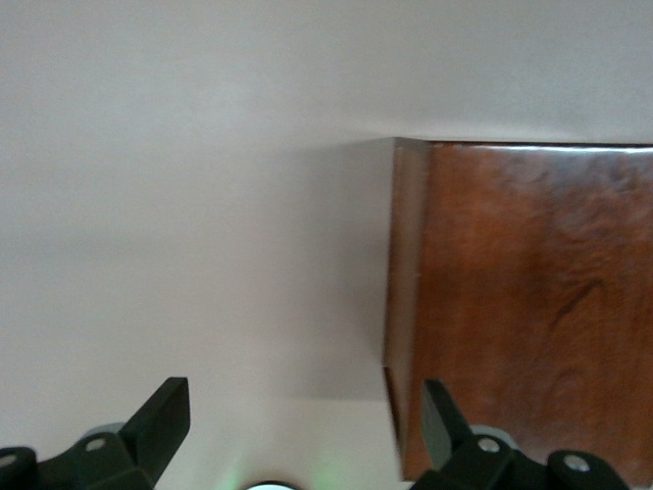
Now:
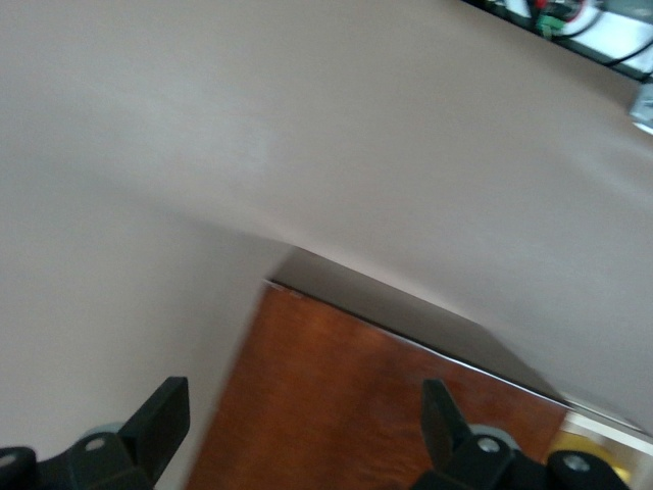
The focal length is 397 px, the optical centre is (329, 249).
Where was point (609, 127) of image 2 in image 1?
out of view
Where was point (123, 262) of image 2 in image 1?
[248, 215]
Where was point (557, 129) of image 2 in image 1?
out of view
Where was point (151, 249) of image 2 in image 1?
[267, 194]
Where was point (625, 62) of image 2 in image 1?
out of view
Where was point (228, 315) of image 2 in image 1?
[356, 225]
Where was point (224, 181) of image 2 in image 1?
[307, 103]
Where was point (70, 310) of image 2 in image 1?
[221, 274]
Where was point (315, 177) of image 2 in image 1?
[389, 63]
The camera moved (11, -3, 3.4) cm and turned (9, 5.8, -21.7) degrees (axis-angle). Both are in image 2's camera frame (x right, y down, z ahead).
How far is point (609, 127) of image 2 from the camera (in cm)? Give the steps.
In image 1: out of view, so can't triangulate
Estimated depth ≈ 48.8 cm
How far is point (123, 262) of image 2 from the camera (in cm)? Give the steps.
In image 1: (248, 215)
Lens distortion: small
Without the rotation = (248, 215) rotated by (-9, -5.8, 21.7) degrees = (214, 240)
Disparity in x = 214 − 123 = 91 px
Pixels from centre = 214 − 329 = -115 px
Depth = (focal length × move right − pixels from centre × move ahead) / disparity = (397 × 11 − (-115) × 3.4) / 91 = (4367 − (-391)) / 91 = 4758 / 91 = 52.3 cm
